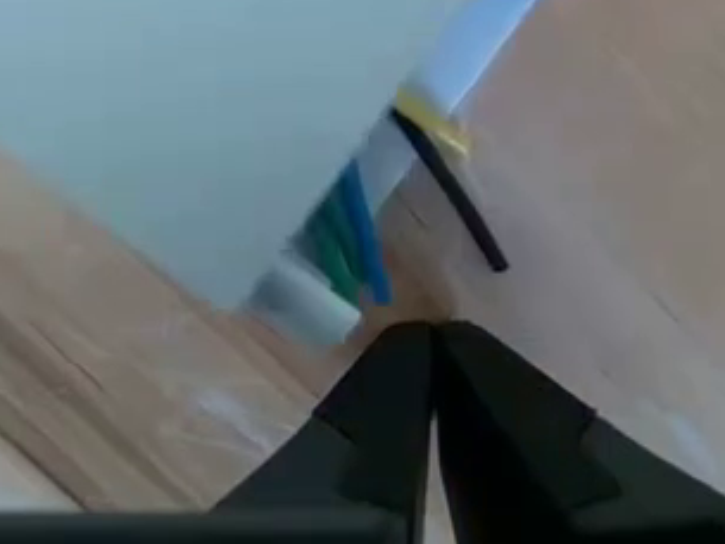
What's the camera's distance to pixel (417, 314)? 10.8 cm
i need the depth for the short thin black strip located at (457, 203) 10.6 cm
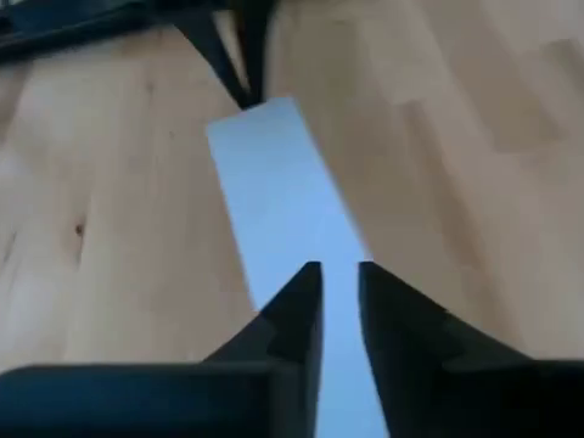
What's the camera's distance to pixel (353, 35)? 29.6 cm
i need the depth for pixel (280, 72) 29.1 cm
